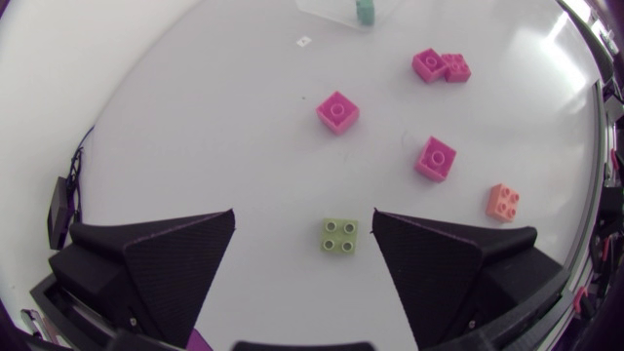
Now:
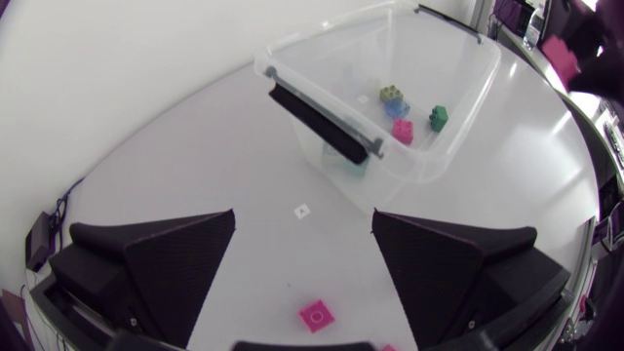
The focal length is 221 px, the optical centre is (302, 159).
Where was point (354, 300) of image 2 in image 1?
[374, 101]
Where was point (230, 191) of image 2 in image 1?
[236, 51]
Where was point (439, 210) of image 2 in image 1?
[432, 29]
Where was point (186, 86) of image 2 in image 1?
[182, 7]
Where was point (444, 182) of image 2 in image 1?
[430, 13]
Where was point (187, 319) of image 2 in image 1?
on the gripper
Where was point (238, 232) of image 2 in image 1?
[248, 75]
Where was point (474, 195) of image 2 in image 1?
[463, 24]
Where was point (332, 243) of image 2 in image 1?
[339, 57]
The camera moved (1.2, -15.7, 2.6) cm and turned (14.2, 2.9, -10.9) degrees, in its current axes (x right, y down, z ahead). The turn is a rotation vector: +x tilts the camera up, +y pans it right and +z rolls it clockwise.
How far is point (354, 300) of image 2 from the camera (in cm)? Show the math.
Match in image 1: (374, 101)
Lens distortion: too large to triangulate
Estimated depth ≈ 21.7 cm
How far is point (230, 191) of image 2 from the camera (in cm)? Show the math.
Match in image 1: (236, 51)
Lens distortion: too large to triangulate
Estimated depth ≈ 31.4 cm
